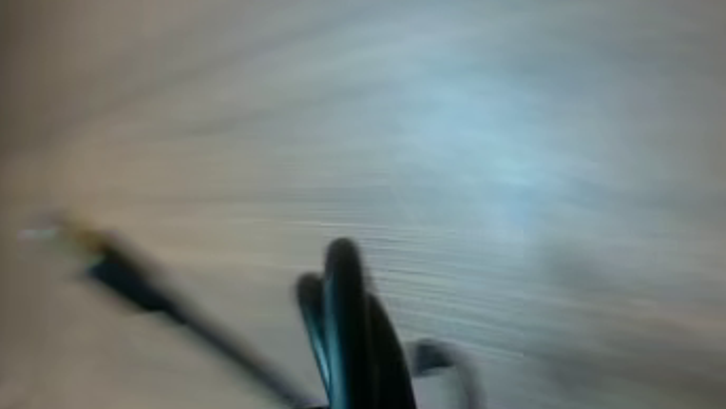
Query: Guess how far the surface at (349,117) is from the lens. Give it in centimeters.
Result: 39.1
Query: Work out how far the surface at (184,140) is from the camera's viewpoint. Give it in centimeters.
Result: 52.3
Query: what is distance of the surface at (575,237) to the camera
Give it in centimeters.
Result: 28.7
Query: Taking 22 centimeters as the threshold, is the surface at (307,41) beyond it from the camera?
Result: Yes.
